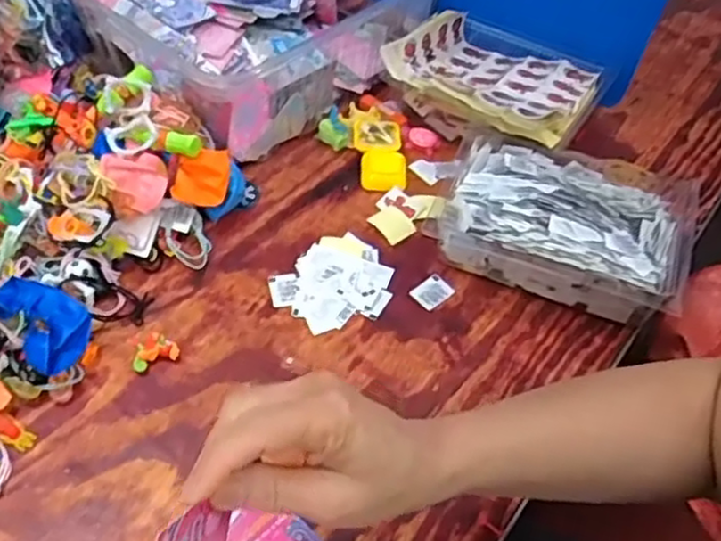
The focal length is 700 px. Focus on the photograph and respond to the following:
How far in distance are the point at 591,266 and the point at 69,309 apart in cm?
40.5

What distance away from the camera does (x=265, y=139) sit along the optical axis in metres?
0.70

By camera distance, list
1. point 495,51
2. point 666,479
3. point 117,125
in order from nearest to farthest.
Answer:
1. point 666,479
2. point 117,125
3. point 495,51

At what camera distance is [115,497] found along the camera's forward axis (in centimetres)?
47.8

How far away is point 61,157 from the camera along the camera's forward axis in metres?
0.59

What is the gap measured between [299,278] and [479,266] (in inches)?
6.13

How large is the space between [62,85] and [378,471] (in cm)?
48.5

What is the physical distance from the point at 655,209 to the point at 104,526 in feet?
1.68

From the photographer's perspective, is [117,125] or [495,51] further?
[495,51]

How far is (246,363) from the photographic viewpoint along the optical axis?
0.55m

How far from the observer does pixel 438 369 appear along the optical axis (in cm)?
55.6

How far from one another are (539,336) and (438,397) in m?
0.11

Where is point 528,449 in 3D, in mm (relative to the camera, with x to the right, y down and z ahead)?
(90, 95, 383)

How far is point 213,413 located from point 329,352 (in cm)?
10.1

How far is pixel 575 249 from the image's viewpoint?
558mm

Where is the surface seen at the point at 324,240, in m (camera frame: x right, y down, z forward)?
(-0.033, -0.028, 0.632)

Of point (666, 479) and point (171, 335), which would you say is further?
point (171, 335)

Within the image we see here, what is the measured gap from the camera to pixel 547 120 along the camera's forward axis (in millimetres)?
652

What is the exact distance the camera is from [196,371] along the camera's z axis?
21.24 inches

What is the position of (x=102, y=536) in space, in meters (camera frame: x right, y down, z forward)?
(-0.169, 0.174, 0.462)

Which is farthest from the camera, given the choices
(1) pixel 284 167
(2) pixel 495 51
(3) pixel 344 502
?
(2) pixel 495 51

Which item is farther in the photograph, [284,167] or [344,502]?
[284,167]

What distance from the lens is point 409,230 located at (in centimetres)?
64.8
